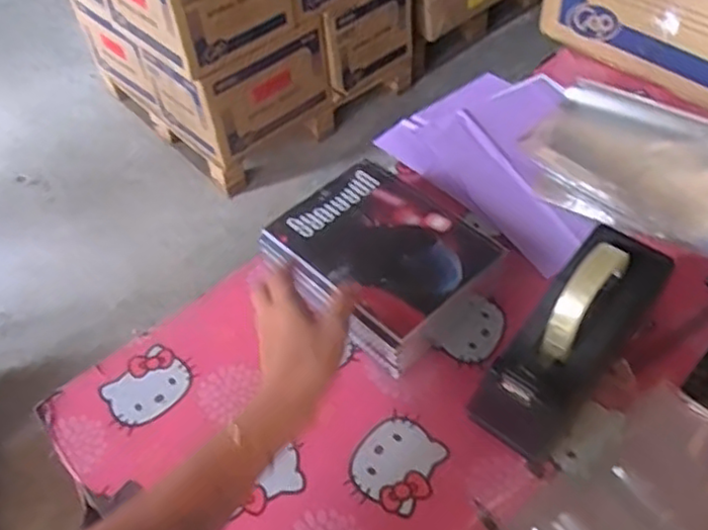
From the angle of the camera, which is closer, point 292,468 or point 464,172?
point 292,468

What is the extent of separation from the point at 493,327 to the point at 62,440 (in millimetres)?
431

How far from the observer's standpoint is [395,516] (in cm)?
58.0

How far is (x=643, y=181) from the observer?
813mm

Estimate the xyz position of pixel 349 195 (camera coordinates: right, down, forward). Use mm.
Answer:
(-5, -75, 746)

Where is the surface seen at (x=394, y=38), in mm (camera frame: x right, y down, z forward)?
(140, -773, 2369)

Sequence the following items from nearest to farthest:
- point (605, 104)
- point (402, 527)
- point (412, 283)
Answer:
point (402, 527)
point (412, 283)
point (605, 104)

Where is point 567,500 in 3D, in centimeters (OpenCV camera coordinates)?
(17.9, 19.7, 58.0)

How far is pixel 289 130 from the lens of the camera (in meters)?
2.29

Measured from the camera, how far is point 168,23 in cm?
183.0

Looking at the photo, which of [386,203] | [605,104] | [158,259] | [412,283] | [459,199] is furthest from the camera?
[158,259]

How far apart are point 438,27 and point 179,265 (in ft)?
4.35

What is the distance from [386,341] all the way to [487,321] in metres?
0.13

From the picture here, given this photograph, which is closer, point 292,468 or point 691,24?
point 292,468

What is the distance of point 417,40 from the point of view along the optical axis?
99.53 inches

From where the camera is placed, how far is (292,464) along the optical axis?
611mm

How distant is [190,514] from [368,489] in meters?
0.19

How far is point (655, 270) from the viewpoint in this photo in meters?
0.61

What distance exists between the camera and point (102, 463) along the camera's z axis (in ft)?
2.06

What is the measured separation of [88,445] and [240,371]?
0.15m

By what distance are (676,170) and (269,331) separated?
0.54m

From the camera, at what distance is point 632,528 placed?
1.885ft

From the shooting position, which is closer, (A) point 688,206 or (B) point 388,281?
(B) point 388,281
